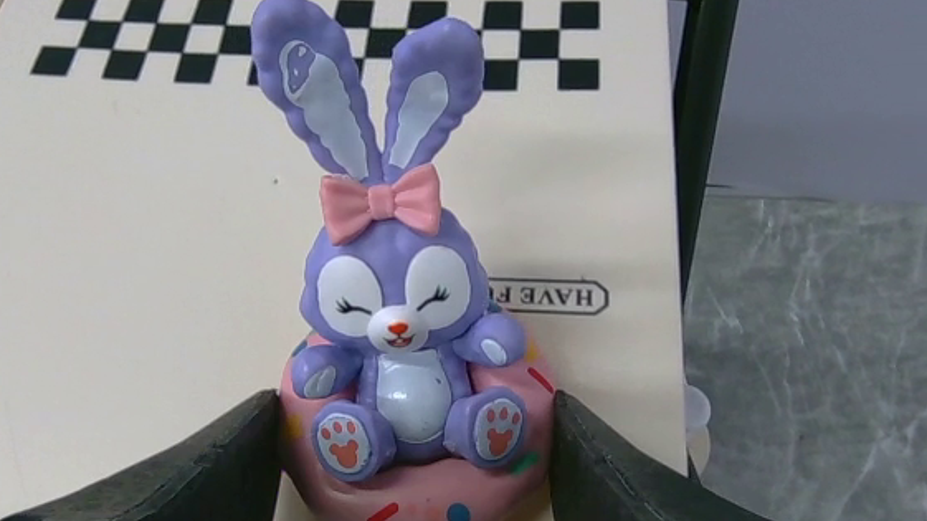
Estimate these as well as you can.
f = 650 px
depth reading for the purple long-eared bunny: 12 cm
